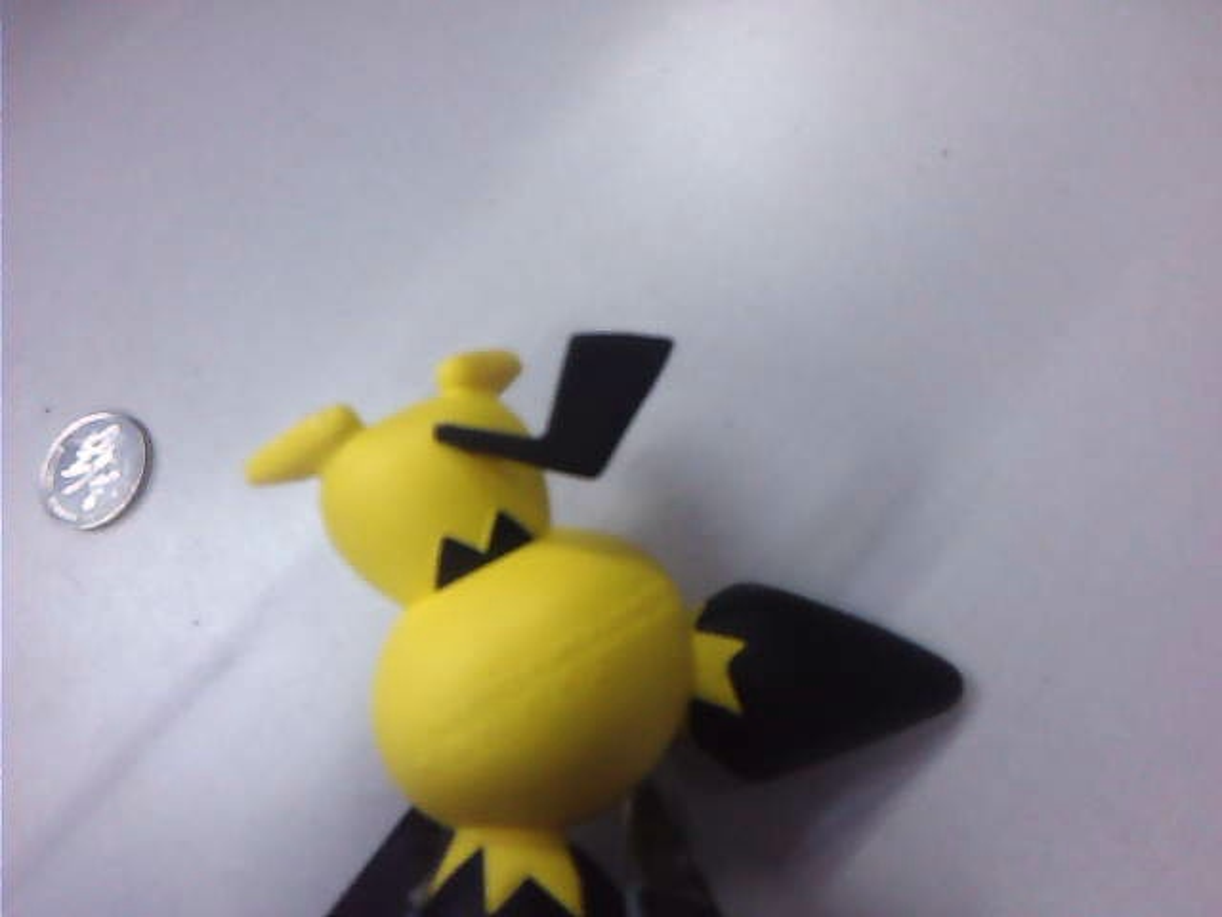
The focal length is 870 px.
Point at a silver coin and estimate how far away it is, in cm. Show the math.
Pixel: (94, 469)
Edge pixels: (68, 524), (124, 413)
Apparent span = √((124 − 68)² + (524 − 413)²) = 124 px
Actual span ≈ 1.8 cm
Depth = focal length × actual span ÷ apparent span = 870 × 1.8 ÷ 124 = 12.6 cm
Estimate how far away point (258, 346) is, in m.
0.133
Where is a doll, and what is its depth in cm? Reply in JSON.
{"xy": [518, 652], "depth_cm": 7.8}
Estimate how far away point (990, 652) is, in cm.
9.9
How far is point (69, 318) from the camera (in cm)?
14.2
